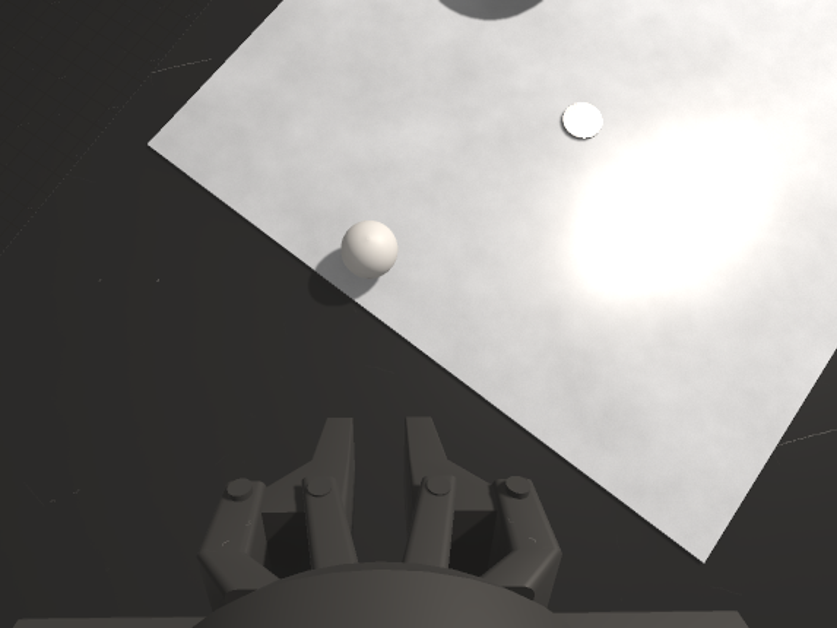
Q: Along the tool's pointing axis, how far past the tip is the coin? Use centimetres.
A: 24.7 cm
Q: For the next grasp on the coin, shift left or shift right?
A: right
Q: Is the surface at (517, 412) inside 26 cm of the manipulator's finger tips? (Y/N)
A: Y
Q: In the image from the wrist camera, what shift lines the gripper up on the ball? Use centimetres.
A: 0.5 cm to the left / 0.1 cm up
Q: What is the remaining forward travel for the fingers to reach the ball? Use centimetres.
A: 16.1 cm
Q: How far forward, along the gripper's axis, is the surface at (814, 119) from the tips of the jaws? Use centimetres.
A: 24.8 cm
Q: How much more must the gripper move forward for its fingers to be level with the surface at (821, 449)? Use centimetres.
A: 11.6 cm
